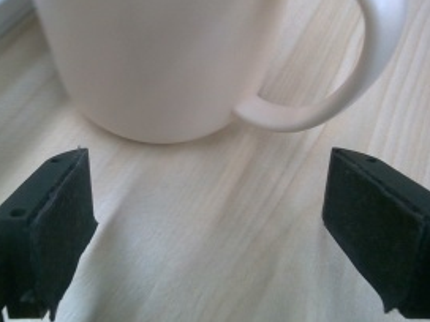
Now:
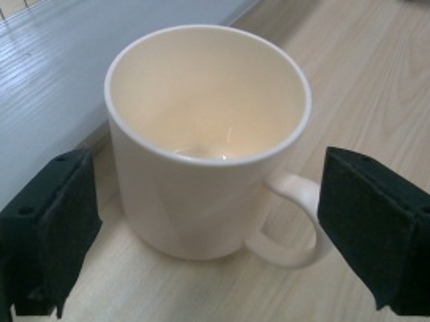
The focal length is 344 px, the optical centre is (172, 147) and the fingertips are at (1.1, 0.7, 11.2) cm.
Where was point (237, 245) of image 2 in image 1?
[225, 116]
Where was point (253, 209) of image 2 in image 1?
[255, 39]
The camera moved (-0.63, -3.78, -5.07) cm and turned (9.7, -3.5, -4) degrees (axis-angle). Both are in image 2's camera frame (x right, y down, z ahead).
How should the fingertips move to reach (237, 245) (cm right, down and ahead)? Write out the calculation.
In image 1: (225, 116)
Lens distortion: small
Without the rotation = (225, 116) rotated by (-9.7, 3.5, 4) degrees = (247, 179)
Shift in y = 179 − 245 = -66 px
Pixels from centre = 179 − 147 = 32 px
Depth = (focal length × move down − pixels from centre × move ahead) ÷ shift = (344 × (-3.78) − 32 × (-5.07)) ÷ (-66) = (-1300.32 − (-162.24)) ÷ (-66) = -1138.08 ÷ (-66) = 17.2 cm
Right of the camera = (x − centre x) × depth ÷ focal length = (237 − 172) × 17.2 ÷ 344 = 3.2 cm
Down from the camera = (y − centre y) × depth ÷ focal length = (245 − 147) × 17.2 ÷ 344 = 4.9 cm
From the fingertips = (right, down, depth) − fingertips = (3.2, 4.9, 17.2) − (1.1, 0.7, 11.2) = (2.1, 4.2, 6.0) cm
Is that point where the fingertips would close? no
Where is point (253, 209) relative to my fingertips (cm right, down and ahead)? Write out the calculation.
In image 1: (255, 39)
Lens distortion: small
Without the rotation = (255, 39) rotated by (-9.7, 3.5, 4) degrees = (279, 106)
Shift in y = 106 − 209 = -103 px
Pixels from centre = 106 − 147 = -41 px
Depth = (focal length × move down − pixels from centre × move ahead) ÷ shift = (344 × (-3.78) − (-41) × (-5.07)) ÷ (-103) = (-1300.32 − 207.87) ÷ (-103) = -1508.19 ÷ (-103) = 14.6 cm
Right of the camera = (x − centre x) × depth ÷ focal length = (253 − 172) × 14.6 ÷ 344 = 3.4 cm
Down from the camera = (y − centre y) × depth ÷ focal length = (209 − 147) × 14.6 ÷ 344 = 2.6 cm
From the fingertips = (right, down, depth) − fingertips = (3.4, 2.6, 14.6) − (1.1, 0.7, 11.2) = (2.3, 1.9, 3.4) cm
Is that point where the fingertips would close? no
